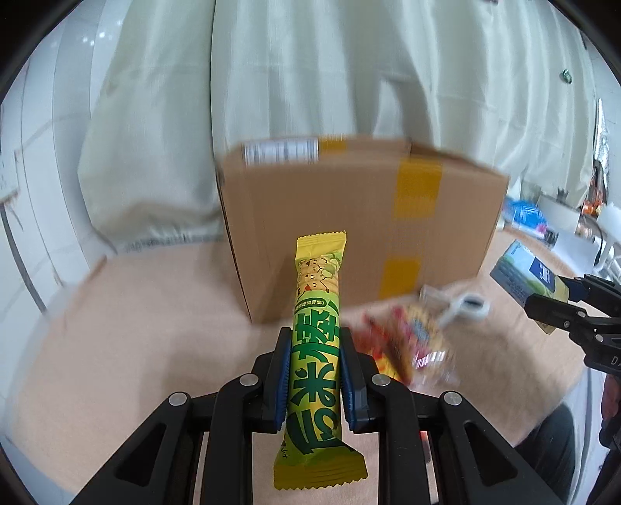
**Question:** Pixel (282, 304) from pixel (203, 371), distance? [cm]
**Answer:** 10.4 cm

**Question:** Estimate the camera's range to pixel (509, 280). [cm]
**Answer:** 13.9 cm

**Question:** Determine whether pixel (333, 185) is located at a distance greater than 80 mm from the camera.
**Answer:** yes

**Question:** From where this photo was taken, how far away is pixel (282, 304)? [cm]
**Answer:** 23.5 cm

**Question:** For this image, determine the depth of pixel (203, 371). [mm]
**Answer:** 194 mm

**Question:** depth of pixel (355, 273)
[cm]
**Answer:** 23.3 cm

